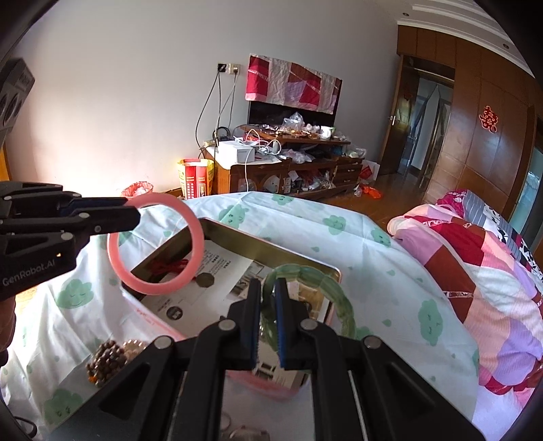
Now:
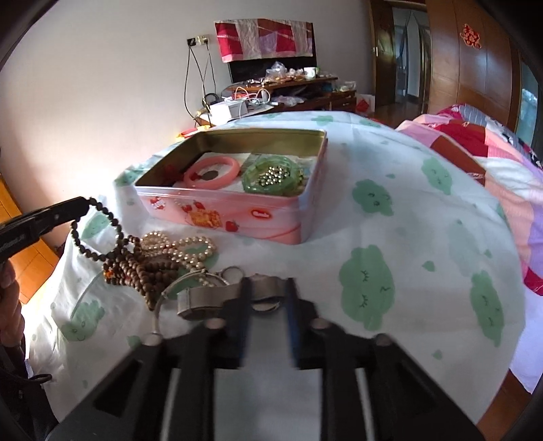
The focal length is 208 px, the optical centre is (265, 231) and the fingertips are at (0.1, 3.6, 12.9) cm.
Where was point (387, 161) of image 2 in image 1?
[387, 300]
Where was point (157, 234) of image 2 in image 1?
[141, 345]
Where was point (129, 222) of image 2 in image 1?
[111, 312]
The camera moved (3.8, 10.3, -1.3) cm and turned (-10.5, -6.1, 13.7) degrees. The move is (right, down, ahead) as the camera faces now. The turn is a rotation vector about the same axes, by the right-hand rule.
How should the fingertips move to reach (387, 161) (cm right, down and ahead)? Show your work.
Same point in image 1: (387, 300)
Lens distortion: too large to triangulate
Depth by eye: about 23.8 cm
Right of the camera: about 16.8 cm
Down from the camera: about -9.5 cm
Offset = (right, down, depth) - fingertips = (16.8, -9.5, 23.8) - (0.1, 3.6, 12.9) = (16.7, -13.1, 10.9) cm
Is that point where the fingertips would close? no
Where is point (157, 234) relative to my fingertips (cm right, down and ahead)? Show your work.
Same point in image 1: (141, 345)
Lens distortion: too large to triangulate
Depth by eye: about 20.0 cm
Right of the camera: about -11.4 cm
Down from the camera: about 0.4 cm
Offset = (right, down, depth) - fingertips = (-11.4, 0.4, 20.0) - (0.1, 3.6, 12.9) = (-11.5, -3.2, 7.1) cm
Is that point where the fingertips would close? no
